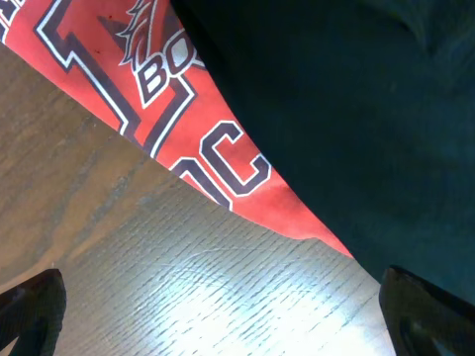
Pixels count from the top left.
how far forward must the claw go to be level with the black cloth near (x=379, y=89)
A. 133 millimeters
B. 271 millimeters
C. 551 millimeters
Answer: A. 133 millimeters
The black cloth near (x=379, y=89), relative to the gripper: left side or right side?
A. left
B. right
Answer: B. right
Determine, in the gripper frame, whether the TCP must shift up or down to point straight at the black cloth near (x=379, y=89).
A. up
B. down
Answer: A. up
